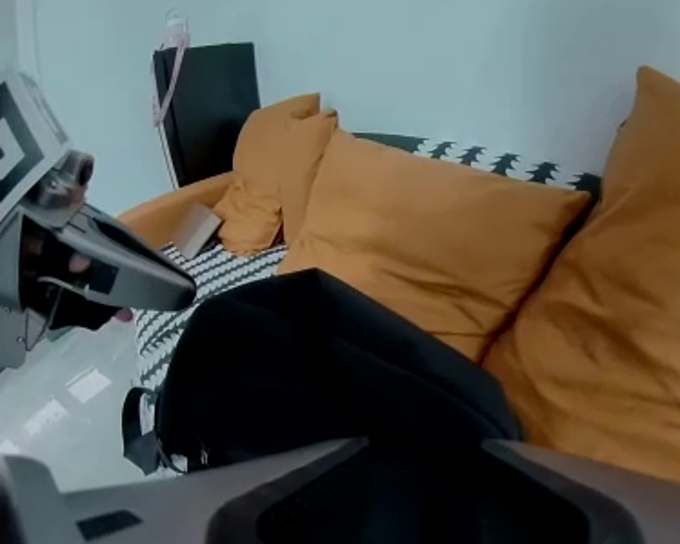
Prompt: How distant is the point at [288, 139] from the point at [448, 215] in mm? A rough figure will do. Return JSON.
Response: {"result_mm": 531}

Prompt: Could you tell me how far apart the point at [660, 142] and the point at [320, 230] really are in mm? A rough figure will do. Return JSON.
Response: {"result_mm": 507}

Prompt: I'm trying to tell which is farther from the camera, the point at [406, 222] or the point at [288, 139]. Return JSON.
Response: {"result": "point at [288, 139]"}

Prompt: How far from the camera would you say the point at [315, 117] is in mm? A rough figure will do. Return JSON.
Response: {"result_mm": 633}

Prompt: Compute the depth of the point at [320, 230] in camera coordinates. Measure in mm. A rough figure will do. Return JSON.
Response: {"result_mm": 522}

